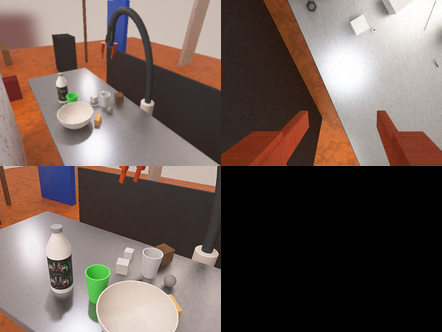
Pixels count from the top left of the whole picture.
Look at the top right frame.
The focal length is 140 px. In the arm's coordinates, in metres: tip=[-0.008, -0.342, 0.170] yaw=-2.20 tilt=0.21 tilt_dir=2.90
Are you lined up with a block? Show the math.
Block: pixel (396, 0)
Going straight down, the gripper lands at: (340, 60)
Error right in the image ≈ 0.118 m
Error up in the image ≈ 0.127 m
Image right, in the arm's axes = (cos(yaw), sin(yaw)) = (cos(-2.20), sin(-2.20)) = (-0.589, -0.808)
Image up, in the arm's axes = (-sin(yaw), cos(yaw)) = (0.808, -0.589)
Move = error right × image right + error up × image up = 0.118 × (-0.589, -0.808) + 0.127 × (0.808, -0.589) = (0.033, -0.170) m
New position = tip + move = (-0.008, -0.342) + (0.033, -0.170) = (0.025, -0.512) m
Distance to move = √(0.033² + (-0.170)²) = 0.173 m
Lined up (within 0.02 m)? 0.173 ≥ 0.02, so no
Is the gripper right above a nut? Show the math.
Nut: pixel (375, 29)
Going straight down, the gripper lands at: (340, 60)
Error right in the image ≈ 0.085 m
Error up in the image ≈ 0.073 m
Image right, in the arm's axes = (cos(yaw), sin(yaw)) = (cos(-2.20), sin(-2.20)) = (-0.589, -0.808)
Image up, in the arm's axes = (-sin(yaw), cos(yaw)) = (0.808, -0.589)
Move = error right × image right + error up × image up = 0.085 × (-0.589, -0.808) + 0.073 × (0.808, -0.589) = (0.009, -0.112) m
New position = tip + move = (-0.008, -0.342) + (0.009, -0.112) = (0.001, -0.454) m
Distance to move = √(0.009² + (-0.112)²) = 0.112 m
Lined up (within 0.02 m)? 0.112 ≥ 0.02, so no
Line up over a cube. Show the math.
Cube: pixel (359, 24)
Going straight down, the gripper lands at: (340, 60)
Error right in the image ≈ 0.044 m
Error up in the image ≈ 0.084 m
Image right, in the arm's axes = (cos(yaw), sin(yaw)) = (cos(-2.20), sin(-2.20)) = (-0.589, -0.808)
Image up, in the arm's axes = (-sin(yaw), cos(yaw)) = (0.808, -0.589)
Move = error right × image right + error up × image up = 0.044 × (-0.589, -0.808) + 0.084 × (0.808, -0.589) = (0.042, -0.085) m
New position = tip + move = (-0.008, -0.342) + (0.042, -0.085) = (0.034, -0.427) m
Distance to move = √(0.042² + (-0.085)²) = 0.095 m
Lined up already (within 0.02 m)? 0.095 ≥ 0.02, so no
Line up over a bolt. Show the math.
Bolt: pixel (436, 64)
Going straight down, the gripper lands at: (340, 60)
Error right in the image ≈ 0.258 m
Error up in the image ≈ -0.015 m
Image right, in the arm's axes = (cos(yaw), sin(yaw)) = (cos(-2.20), sin(-2.20)) = (-0.589, -0.808)
Image up, in the arm's axes = (-sin(yaw), cos(yaw)) = (0.808, -0.589)
Move = error right × image right + error up × image up = 0.258 × (-0.589, -0.808) + (-0.015) × (0.808, -0.589) = (-0.164, -0.200) m
New position = tip + move = (-0.008, -0.342) + (-0.164, -0.200) = (-0.172, -0.542) m
Distance to move = √((-0.164)² + (-0.200)²) = 0.259 m
Lined up already (within 0.02 m)? 0.259 ≥ 0.02, so no
